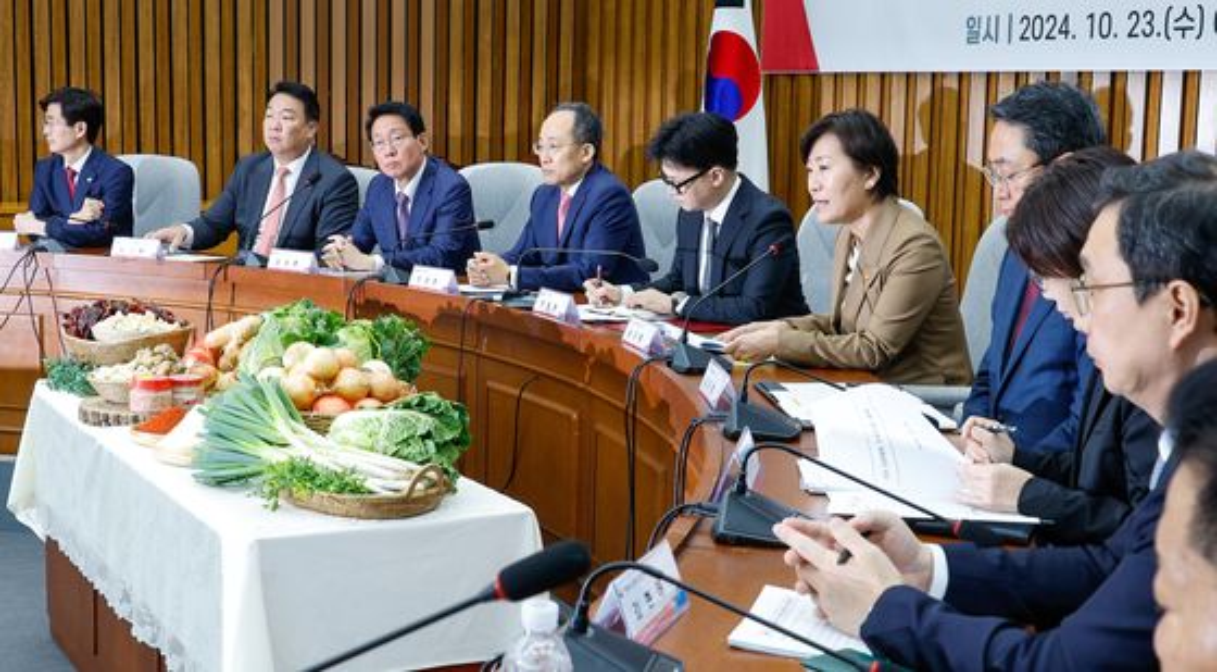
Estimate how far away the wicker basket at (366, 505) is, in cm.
240.2
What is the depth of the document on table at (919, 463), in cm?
215.8
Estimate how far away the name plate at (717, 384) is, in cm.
261.1
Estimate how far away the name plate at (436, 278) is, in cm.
436.7
